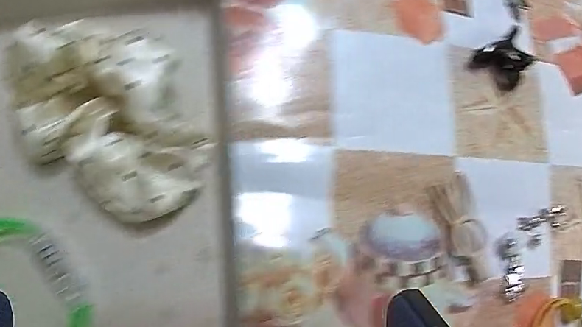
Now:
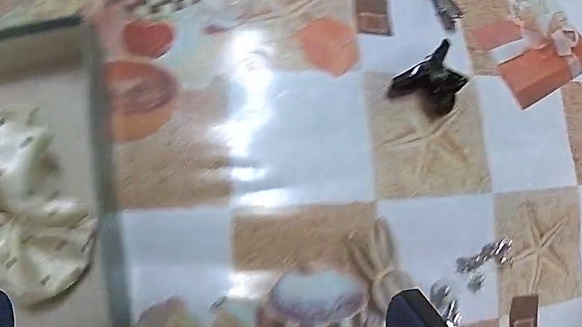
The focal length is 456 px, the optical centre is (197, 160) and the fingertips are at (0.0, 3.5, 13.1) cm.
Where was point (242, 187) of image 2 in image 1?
[342, 131]
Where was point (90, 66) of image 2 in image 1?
[213, 6]
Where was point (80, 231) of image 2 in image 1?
[197, 153]
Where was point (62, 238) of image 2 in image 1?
[179, 158]
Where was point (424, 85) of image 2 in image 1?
[496, 62]
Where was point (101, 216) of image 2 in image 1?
[216, 142]
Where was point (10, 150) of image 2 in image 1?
[145, 64]
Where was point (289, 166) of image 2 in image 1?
[382, 117]
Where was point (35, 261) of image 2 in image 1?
[149, 178]
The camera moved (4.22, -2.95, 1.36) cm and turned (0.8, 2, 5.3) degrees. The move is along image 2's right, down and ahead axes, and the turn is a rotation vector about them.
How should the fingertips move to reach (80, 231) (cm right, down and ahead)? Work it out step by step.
Match in image 1: (197, 153)
Lens distortion: small
Without the rotation = (197, 153) rotated by (-0.8, -2, -5.3) degrees = (181, 160)
Parallax in x = 181 - 80 = 101 px
Pixels from centre = 181 - 197 = -16 px
Depth = (focal length * move right - pixels from centre * move ahead) / parallax = (456 * 4.22 - (-16) * 1.36) / 101 = (1924.32 - (-21.76)) / 101 = 1946.08 / 101 = 19.3 cm
Right of the camera: about -5.1 cm
Down from the camera: about 3.1 cm
Offset = (right, down, depth) - fingertips = (-5.1, 3.1, 19.3) - (0.0, 3.5, 13.1) = (-5.1, -0.4, 6.2) cm
Would the fingertips close on that exact spot? no
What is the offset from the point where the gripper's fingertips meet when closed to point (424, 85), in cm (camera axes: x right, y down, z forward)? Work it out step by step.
Match in image 1: (496, 62)
Lens distortion: too large to triangulate
Estimated depth: about 20.3 cm
Right of the camera: about 11.2 cm
Down from the camera: about -3.7 cm
Offset = (right, down, depth) - fingertips = (11.2, -3.7, 20.3) - (0.0, 3.5, 13.1) = (11.2, -7.2, 7.2) cm
Would the fingertips close on that exact spot? no
